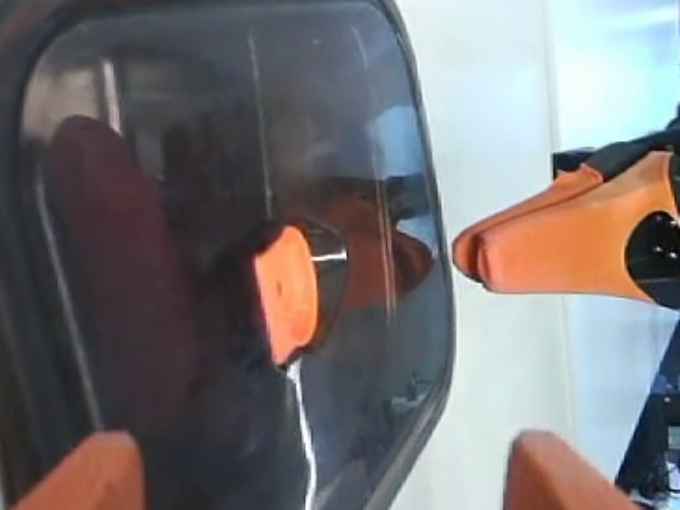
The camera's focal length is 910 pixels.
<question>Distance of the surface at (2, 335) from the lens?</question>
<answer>5.6 in.</answer>
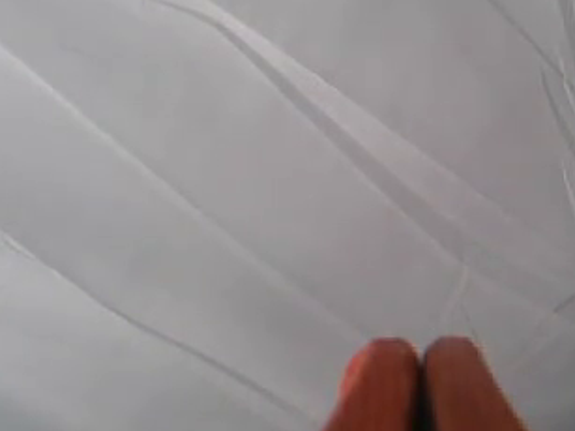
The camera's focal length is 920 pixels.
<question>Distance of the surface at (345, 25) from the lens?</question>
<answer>29.2 in.</answer>
